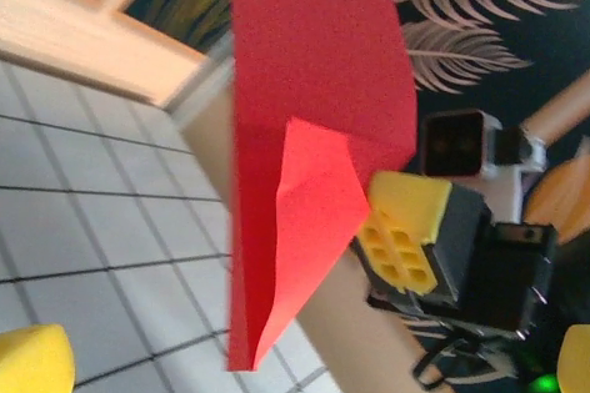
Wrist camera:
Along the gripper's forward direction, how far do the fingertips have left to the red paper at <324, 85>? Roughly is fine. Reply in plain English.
Around 16 centimeters to go.

